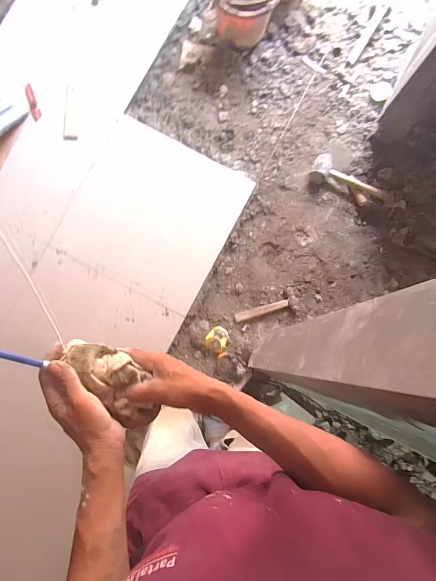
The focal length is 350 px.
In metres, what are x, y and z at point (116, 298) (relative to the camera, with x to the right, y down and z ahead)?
(-0.401, 0.041, 1.376)

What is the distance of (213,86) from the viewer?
167.4cm

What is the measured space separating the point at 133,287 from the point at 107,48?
107.6cm

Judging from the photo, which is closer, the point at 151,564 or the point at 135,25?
the point at 151,564

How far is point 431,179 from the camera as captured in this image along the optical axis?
1667 millimetres

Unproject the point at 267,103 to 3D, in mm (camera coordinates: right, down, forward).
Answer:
(211, -797, 1674)

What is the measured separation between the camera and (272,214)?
4.983ft

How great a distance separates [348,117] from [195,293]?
1032 mm

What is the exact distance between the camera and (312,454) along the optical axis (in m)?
0.369

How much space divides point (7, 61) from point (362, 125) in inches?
61.04

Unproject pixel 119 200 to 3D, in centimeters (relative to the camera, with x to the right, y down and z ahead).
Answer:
(-39.9, -34.6, 145.5)

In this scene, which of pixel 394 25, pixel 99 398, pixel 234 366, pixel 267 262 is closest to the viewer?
pixel 99 398

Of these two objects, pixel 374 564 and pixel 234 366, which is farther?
pixel 234 366

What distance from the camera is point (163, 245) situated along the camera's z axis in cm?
142.0

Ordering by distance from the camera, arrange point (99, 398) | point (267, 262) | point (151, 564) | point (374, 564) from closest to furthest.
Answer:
point (374, 564), point (151, 564), point (99, 398), point (267, 262)

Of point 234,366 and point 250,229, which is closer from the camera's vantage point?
point 234,366

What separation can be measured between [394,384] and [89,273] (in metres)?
1.252

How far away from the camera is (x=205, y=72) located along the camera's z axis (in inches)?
66.40

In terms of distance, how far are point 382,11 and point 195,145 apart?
1124mm

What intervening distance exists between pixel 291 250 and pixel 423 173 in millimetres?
717

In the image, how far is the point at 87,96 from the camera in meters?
1.571

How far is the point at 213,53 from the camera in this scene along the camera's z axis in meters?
1.715

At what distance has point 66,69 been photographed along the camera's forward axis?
5.342 ft
